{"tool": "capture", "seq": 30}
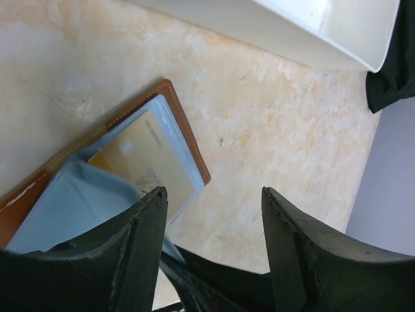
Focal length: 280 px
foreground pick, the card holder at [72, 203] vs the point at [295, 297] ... the point at [295, 297]
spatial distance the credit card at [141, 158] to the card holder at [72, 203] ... 55 millimetres
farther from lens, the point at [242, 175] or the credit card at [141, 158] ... the point at [242, 175]
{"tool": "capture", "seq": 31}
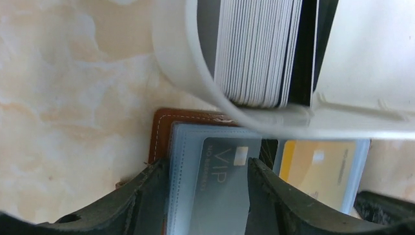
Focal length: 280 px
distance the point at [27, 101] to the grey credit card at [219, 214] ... 113 millimetres
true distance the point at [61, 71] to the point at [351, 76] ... 172 millimetres
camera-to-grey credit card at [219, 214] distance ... 158 millimetres
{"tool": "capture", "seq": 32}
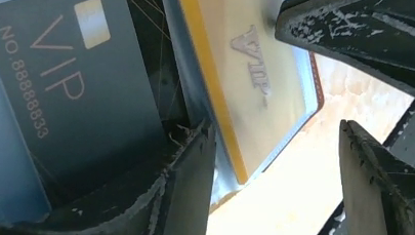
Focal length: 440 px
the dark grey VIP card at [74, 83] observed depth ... 110 millimetres
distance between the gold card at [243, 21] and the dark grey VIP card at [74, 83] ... 67 millimetres
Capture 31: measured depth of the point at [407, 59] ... 198 millimetres
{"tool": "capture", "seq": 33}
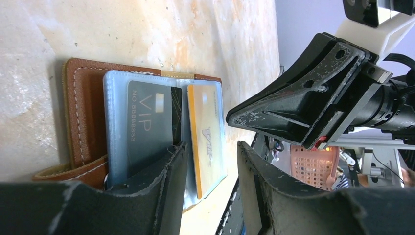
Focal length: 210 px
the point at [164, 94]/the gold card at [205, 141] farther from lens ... the gold card at [205, 141]
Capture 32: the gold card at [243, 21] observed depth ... 155 millimetres
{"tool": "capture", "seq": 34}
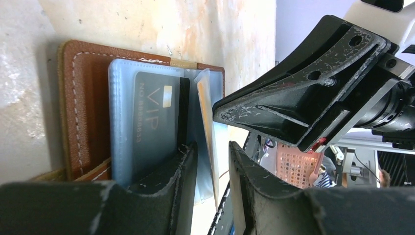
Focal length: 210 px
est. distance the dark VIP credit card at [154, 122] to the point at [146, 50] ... 36 millimetres
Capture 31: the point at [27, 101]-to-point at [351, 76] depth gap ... 59 millimetres
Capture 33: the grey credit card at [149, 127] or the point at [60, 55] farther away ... the grey credit card at [149, 127]
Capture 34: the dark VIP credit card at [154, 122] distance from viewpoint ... 95 millimetres
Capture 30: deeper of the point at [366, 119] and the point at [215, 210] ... the point at [366, 119]
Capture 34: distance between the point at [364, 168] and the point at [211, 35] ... 1054 millimetres
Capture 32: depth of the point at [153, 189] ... 92 millimetres
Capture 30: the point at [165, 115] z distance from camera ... 208 millimetres
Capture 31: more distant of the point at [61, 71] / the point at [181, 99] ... the point at [181, 99]
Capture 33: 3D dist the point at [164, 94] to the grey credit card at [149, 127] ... 23 millimetres
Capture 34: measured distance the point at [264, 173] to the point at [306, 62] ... 114 millimetres
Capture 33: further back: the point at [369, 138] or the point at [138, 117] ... the point at [369, 138]
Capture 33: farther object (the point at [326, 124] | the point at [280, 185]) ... the point at [326, 124]
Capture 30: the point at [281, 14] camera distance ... 151 millimetres
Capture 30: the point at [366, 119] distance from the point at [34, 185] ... 651 millimetres
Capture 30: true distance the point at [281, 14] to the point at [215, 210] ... 192 millimetres
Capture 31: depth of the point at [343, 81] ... 183 millimetres
